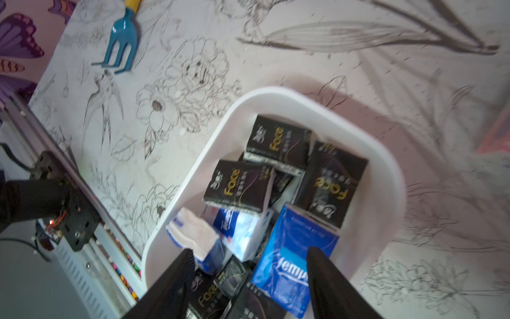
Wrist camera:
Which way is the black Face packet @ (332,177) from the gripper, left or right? Right
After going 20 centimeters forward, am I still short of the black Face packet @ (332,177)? No
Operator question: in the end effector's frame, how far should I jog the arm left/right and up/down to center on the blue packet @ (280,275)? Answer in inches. Right: 1.0 inches / down: 2.6 inches
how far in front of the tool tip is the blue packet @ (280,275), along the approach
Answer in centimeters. 3.3 centimeters
